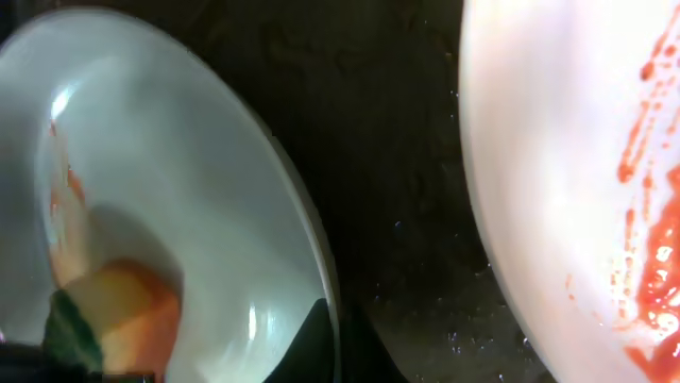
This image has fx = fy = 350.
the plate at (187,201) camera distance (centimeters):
12.4
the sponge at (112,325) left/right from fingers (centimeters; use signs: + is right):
-7.8
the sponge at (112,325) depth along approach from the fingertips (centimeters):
1.6
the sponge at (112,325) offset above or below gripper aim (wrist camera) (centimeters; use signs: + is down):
+2.1
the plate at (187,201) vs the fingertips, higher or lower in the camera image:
higher
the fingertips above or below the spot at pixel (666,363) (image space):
above
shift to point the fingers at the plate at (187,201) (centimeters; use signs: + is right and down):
[-5.4, -1.6]
